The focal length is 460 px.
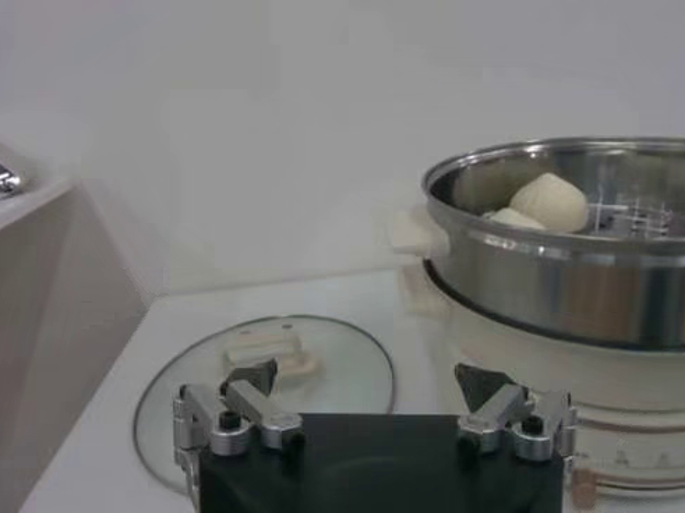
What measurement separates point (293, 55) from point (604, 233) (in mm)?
439

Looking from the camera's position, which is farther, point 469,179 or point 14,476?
point 14,476

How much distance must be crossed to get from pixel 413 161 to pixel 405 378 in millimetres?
325

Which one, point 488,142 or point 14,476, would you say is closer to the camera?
point 488,142

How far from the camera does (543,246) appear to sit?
0.934 ft

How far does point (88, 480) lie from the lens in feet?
1.406

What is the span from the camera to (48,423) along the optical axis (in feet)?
2.887

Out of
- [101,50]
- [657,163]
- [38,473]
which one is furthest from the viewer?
[38,473]

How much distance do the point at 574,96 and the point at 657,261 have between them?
465mm

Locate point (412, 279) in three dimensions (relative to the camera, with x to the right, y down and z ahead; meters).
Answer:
(0.065, 0.021, 0.428)

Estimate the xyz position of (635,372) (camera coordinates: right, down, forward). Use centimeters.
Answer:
(19.3, 7.6, 29.5)

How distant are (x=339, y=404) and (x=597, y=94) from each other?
0.552 m

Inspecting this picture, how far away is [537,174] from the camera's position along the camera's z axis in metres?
0.487

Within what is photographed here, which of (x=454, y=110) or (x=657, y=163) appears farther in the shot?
(x=454, y=110)

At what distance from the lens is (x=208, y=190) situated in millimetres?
691

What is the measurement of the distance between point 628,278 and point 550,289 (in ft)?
0.147

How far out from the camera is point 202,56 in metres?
0.611

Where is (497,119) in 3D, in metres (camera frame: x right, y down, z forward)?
(0.221, -0.196, 0.651)

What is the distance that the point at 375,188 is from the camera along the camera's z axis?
2.274 ft

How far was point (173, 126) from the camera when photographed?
2.134 ft

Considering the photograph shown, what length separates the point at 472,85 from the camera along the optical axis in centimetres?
63.1

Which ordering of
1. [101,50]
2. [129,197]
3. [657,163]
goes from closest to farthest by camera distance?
[657,163] → [101,50] → [129,197]

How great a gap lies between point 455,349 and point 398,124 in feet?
1.200
